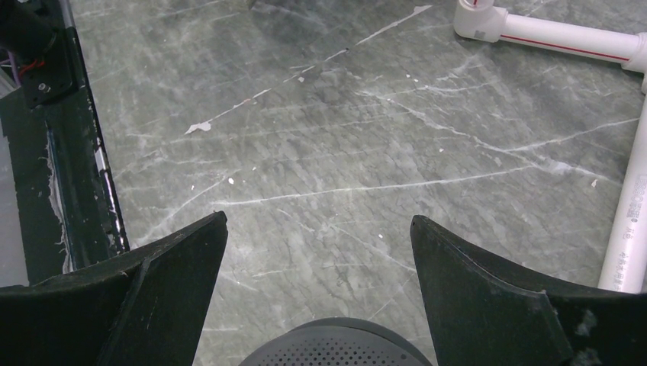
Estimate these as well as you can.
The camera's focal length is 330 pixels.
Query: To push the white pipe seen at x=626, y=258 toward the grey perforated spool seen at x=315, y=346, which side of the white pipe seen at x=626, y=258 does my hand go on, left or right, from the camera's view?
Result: right
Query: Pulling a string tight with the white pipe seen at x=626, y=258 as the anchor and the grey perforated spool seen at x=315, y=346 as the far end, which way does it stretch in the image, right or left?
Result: left
